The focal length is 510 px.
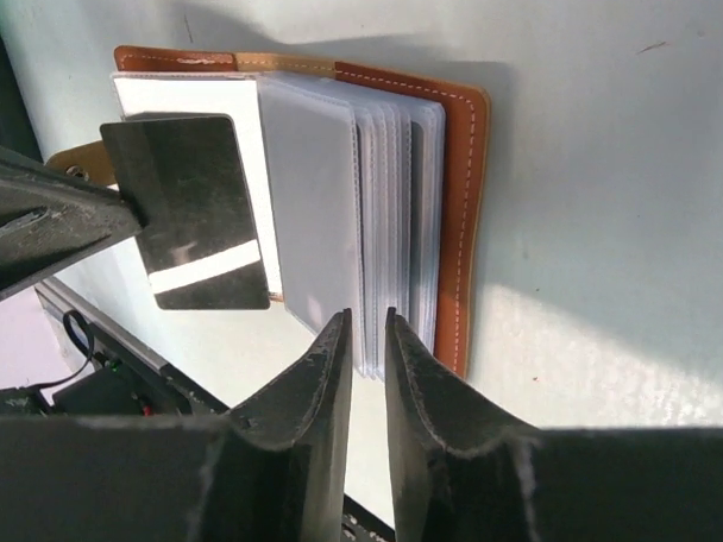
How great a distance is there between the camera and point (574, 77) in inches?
4.45

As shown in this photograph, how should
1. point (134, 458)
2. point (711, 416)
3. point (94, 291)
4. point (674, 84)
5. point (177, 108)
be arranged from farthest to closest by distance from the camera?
point (94, 291), point (177, 108), point (711, 416), point (674, 84), point (134, 458)

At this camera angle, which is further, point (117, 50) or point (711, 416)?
point (117, 50)

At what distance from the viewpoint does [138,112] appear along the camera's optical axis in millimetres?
196

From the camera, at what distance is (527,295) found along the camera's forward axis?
0.479 ft

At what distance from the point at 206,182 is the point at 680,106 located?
157 mm

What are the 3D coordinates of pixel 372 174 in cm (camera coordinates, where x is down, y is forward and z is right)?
(-2.6, 13.8, 0.3)

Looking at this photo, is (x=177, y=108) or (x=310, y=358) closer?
(x=310, y=358)

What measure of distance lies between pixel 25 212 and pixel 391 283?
15.3 cm

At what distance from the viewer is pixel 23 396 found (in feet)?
1.400

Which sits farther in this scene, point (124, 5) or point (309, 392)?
point (124, 5)

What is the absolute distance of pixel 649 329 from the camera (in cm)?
12.5

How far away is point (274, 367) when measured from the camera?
281 mm

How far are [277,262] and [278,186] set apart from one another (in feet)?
0.118

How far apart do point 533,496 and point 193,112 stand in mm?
184

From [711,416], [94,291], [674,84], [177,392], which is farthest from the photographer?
[94,291]

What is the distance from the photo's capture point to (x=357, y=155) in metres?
0.137

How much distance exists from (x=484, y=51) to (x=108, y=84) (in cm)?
23.4

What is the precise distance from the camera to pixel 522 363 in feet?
0.517

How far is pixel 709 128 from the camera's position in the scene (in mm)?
99

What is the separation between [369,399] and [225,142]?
123mm

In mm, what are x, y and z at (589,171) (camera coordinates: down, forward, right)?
(-23, 119, 54)

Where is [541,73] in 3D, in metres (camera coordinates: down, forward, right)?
(-0.046, 0.118, 0.042)
